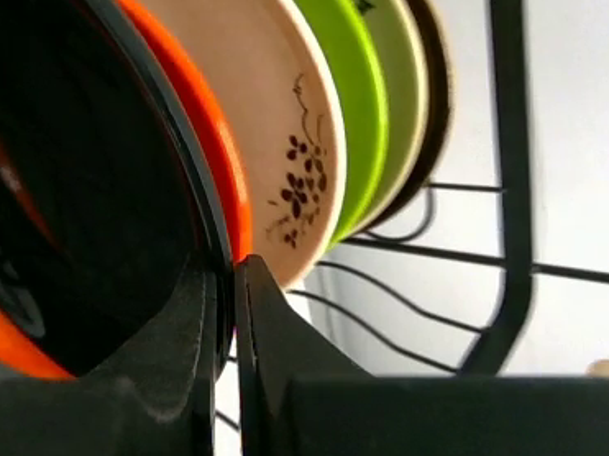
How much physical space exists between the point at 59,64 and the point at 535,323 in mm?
421

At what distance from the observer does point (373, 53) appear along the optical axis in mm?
209

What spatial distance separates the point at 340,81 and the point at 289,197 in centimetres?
4.3

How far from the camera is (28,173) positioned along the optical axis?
0.184 m

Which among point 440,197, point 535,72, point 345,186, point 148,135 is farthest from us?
point 440,197

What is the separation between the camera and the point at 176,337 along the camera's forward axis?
0.309 ft

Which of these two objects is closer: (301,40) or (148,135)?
(148,135)

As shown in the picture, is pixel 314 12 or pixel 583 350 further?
pixel 583 350

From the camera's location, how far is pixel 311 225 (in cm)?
22.2

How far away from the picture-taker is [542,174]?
0.433 meters

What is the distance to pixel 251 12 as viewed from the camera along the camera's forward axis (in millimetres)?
197

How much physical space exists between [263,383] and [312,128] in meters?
0.143

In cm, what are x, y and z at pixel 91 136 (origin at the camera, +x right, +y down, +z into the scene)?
(-5.5, -2.3, 16.1)

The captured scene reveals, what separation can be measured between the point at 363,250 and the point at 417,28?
31.7cm

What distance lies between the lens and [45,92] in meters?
0.162

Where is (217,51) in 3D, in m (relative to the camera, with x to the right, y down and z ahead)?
(-0.029, -0.058, 0.208)

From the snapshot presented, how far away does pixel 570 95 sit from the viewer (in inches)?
15.69

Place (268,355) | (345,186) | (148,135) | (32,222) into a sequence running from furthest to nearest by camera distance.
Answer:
(345,186), (32,222), (148,135), (268,355)

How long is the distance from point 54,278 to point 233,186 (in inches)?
3.03

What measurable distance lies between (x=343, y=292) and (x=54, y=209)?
1.306ft

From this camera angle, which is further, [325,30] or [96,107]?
[325,30]

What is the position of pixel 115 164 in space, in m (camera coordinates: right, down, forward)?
(-0.048, -0.016, 0.161)

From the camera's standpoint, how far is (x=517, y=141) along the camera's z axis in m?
0.279
